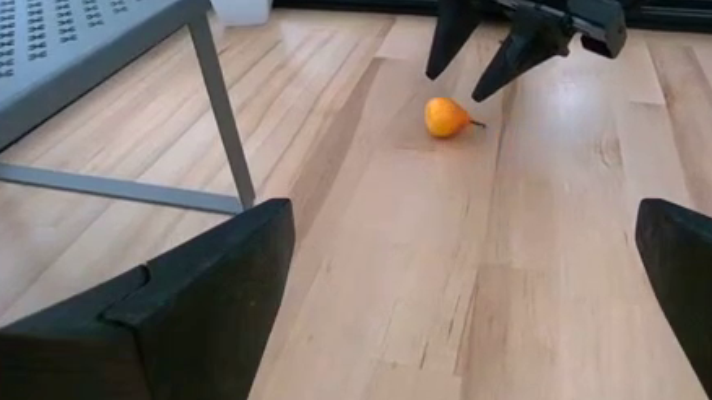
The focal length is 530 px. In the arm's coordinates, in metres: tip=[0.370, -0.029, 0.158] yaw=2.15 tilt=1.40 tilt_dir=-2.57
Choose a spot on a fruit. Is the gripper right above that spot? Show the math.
Fruit: pixel (447, 117)
Spot straight below the gripper: below the image
Offset right in the image ≈ 0.011 m
Offset up in the image ≈ 0.278 m
Image right, in the arm's axes = (cos(yaw), sin(yaw)) = (cos(2.15), sin(2.15)) = (-0.547, 0.837)
Image up, in the arm's axes = (-sin(yaw), cos(yaw)) = (-0.837, -0.547)
Move = offset right × image right + offset up × image up = 0.011 × (-0.547, 0.837) + 0.278 × (-0.837, -0.547) = (-0.239, -0.143) m
New position = tip + move = (0.370, -0.029) + (-0.239, -0.143) = (0.131, -0.172) m
Length of the move = √((-0.239)² + (-0.143)²) = 0.279 m
Lined up (within 0.02 m)? 0.279 ≥ 0.02, so no
